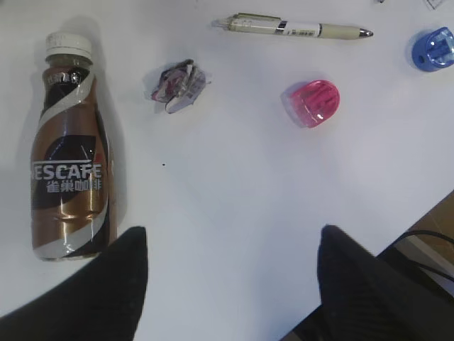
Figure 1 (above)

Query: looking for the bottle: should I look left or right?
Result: Left
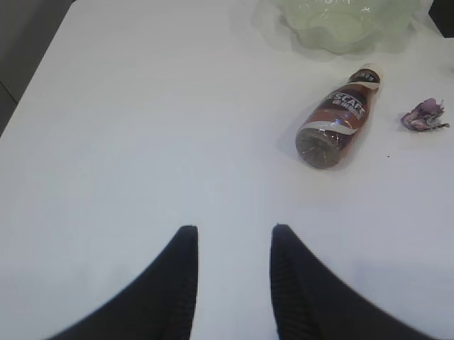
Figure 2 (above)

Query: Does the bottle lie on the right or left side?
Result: Right
